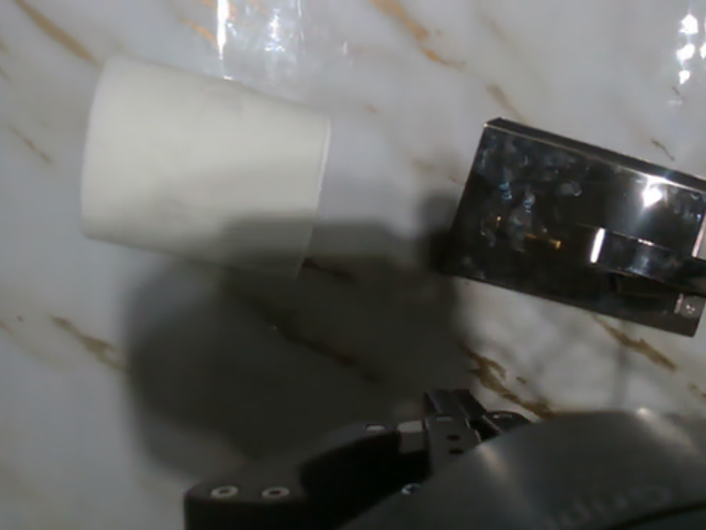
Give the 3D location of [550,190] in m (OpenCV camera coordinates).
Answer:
(0.125, -0.047, 0.423)

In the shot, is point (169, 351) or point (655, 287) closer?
point (169, 351)

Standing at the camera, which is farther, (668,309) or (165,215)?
(668,309)

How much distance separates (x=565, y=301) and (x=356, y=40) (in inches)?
8.41

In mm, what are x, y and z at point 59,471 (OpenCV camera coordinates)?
(-186, 131, 420)

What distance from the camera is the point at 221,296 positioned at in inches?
16.20

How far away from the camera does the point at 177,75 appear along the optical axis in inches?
12.41

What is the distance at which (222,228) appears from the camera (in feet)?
1.041

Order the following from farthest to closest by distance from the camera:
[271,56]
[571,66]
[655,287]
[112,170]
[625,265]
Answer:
1. [655,287]
2. [571,66]
3. [271,56]
4. [625,265]
5. [112,170]

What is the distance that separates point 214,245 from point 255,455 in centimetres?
17.9

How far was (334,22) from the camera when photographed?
0.387m

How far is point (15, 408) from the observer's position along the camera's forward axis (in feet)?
1.335

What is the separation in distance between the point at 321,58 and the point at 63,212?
17.5cm

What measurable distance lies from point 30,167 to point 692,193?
1.338ft

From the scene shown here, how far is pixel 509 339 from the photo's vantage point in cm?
44.7

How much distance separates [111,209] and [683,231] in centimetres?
35.4

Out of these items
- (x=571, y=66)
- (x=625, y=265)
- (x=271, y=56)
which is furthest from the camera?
(x=571, y=66)

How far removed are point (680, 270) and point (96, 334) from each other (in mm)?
338

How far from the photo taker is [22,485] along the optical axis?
419 mm

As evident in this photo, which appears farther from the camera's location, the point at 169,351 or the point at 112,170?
the point at 169,351

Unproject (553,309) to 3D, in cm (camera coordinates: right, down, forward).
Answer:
(13.4, 3.0, 44.6)

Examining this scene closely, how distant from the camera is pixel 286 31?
384mm

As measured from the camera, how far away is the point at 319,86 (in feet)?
1.291
